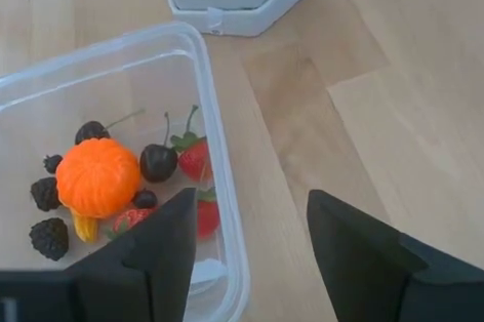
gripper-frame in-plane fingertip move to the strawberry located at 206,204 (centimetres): left by 1.9 / down by 3.8
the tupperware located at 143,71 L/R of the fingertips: left
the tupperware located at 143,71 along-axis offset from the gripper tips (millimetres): 118
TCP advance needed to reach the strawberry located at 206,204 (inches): 3.1
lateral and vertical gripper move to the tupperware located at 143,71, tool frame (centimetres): left by 5.9 / up by 3.3
